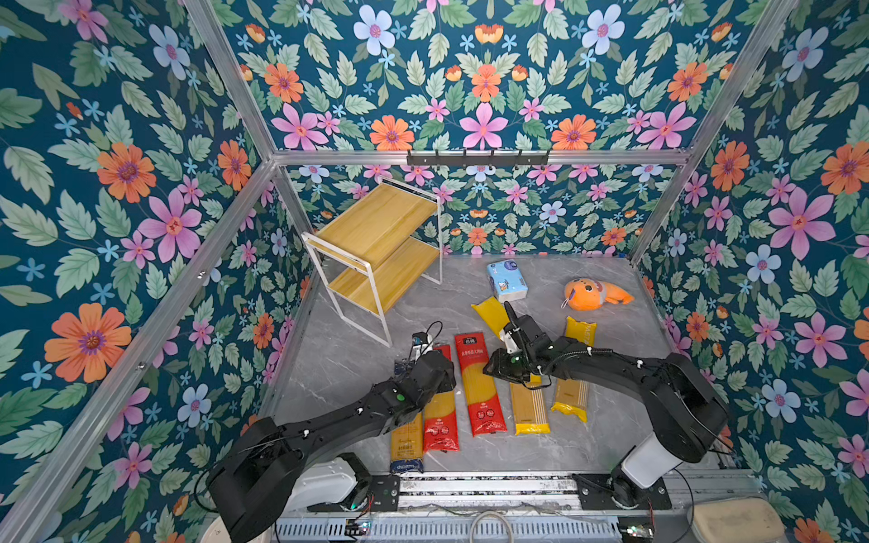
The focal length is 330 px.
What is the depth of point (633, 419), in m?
0.87
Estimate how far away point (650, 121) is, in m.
0.89
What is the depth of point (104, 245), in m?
0.53
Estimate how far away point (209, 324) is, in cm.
75.9
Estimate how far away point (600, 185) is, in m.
1.04
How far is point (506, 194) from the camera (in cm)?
106.9
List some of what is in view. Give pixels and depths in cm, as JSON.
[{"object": "white frame wooden shelf rack", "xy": [387, 240], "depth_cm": 81.5}, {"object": "orange plush fish toy", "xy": [583, 293], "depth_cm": 101.8}]
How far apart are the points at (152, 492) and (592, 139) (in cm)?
127.4
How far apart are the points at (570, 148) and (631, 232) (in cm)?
42.5
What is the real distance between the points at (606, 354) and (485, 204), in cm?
66.6
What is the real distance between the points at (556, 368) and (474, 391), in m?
0.30
